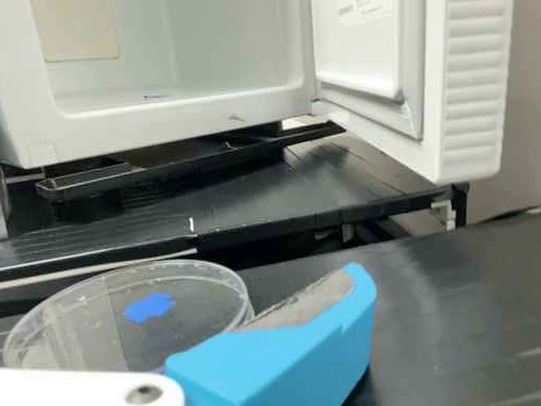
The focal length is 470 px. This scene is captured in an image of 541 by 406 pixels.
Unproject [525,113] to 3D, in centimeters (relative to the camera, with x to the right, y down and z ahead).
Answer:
(20.5, -7.2, 37.1)

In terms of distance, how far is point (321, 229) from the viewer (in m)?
0.33

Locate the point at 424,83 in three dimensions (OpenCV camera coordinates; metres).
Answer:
(0.081, -0.063, 0.244)

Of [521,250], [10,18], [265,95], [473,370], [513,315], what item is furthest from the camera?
[265,95]

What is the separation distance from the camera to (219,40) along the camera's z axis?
63.3cm

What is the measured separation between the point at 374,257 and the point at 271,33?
398 millimetres

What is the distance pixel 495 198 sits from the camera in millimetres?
414

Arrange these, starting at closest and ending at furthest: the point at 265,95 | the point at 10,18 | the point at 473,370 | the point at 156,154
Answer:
the point at 473,370
the point at 10,18
the point at 156,154
the point at 265,95

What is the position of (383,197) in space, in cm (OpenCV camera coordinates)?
(8.2, -0.4, 33.5)

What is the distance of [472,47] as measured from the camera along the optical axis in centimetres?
21.8

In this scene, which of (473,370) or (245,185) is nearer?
(473,370)

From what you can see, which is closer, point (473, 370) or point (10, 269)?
point (473, 370)

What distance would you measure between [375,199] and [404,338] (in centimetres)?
17.7

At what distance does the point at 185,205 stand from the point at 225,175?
0.09 m

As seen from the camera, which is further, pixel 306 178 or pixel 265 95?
pixel 265 95

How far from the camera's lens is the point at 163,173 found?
0.40m

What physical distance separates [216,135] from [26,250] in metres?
0.24

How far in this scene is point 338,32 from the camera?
41.8 centimetres

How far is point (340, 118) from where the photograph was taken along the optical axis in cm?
45.8

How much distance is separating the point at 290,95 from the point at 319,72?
0.142ft

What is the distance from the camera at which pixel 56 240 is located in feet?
1.10

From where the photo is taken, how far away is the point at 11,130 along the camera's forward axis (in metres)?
0.36

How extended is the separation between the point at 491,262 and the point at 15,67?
0.34m
